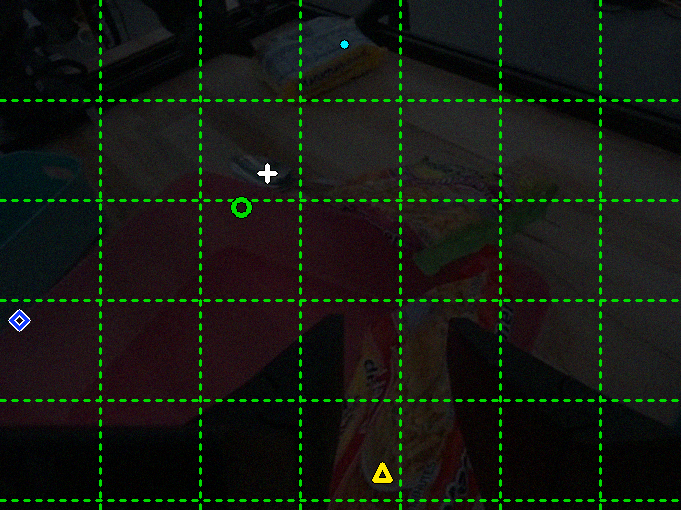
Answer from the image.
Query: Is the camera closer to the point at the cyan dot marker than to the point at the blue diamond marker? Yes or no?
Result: no
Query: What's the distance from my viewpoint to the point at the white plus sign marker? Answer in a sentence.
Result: From the lens, the point at the white plus sign marker is about 39.8 cm away.
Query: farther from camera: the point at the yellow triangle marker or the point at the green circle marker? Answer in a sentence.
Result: Between the point at the yellow triangle marker and the point at the green circle marker, the one lying at greater depth is the point at the green circle marker.
